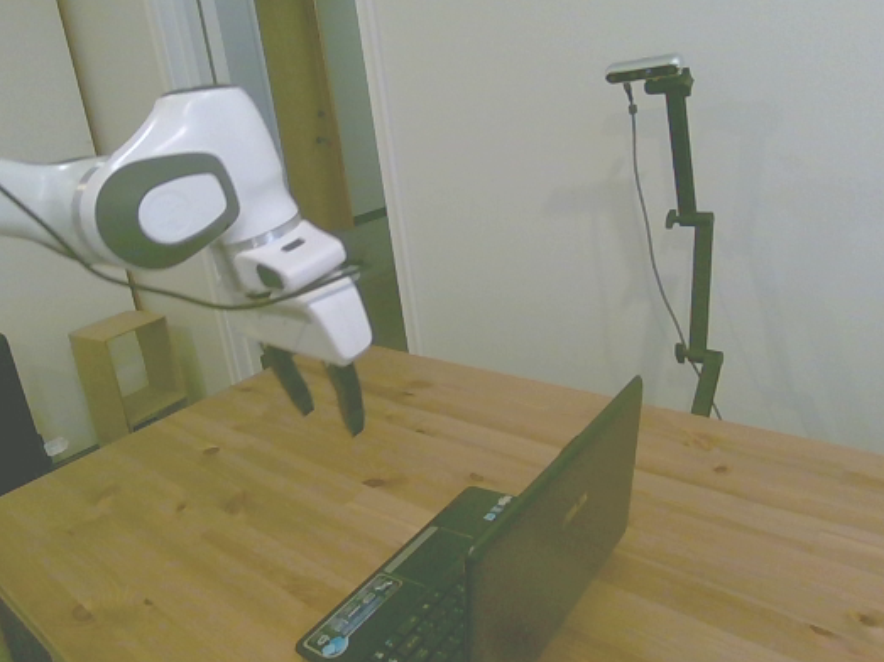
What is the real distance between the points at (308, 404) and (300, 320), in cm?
15.3
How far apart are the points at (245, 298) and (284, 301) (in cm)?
7.4
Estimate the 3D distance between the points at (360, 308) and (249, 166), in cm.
15.3
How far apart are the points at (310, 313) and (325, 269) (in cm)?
4.8
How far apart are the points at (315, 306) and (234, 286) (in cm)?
9.4
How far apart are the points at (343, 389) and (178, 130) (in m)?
0.272
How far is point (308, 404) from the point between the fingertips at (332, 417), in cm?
4.0
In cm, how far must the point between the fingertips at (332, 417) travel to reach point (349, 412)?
5.9
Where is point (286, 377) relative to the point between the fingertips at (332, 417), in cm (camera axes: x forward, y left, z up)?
0.5, 4.9, 4.1
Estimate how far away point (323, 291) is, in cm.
56.4
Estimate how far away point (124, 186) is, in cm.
48.5
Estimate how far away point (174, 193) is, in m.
0.502
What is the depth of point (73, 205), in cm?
52.1
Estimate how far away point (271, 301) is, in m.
0.630
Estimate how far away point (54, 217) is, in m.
0.550
